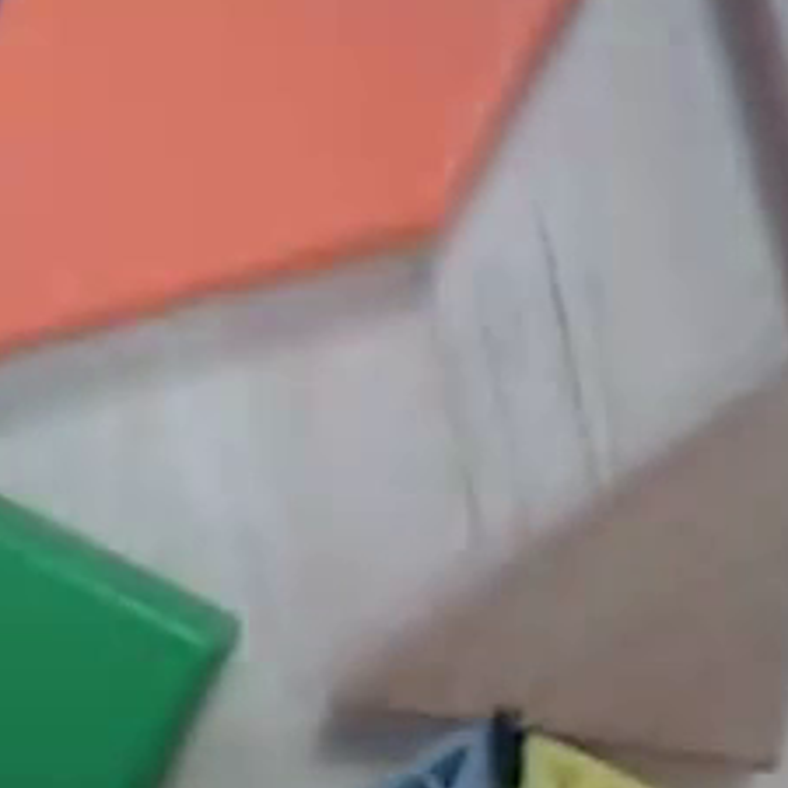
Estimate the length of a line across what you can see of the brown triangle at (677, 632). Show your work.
Real size: about 2.6 cm
Opposite edges: (589, 505), (767, 761)
Size in pixels = sqrt((767 - 589)^2 + (761 - 505)^2) = 312 px
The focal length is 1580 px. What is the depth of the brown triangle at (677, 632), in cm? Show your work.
Distance = focal length * real size / size in pixels = 1580 * 2.6 / 312 = 13.2 cm
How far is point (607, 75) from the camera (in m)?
0.127
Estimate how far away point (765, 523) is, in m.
0.128
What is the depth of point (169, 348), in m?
0.127
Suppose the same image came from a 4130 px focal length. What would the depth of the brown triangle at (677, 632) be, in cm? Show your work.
Distance = focal length * real size / size in pixels = 4130 * 2.6 / 312 = 34.4 cm
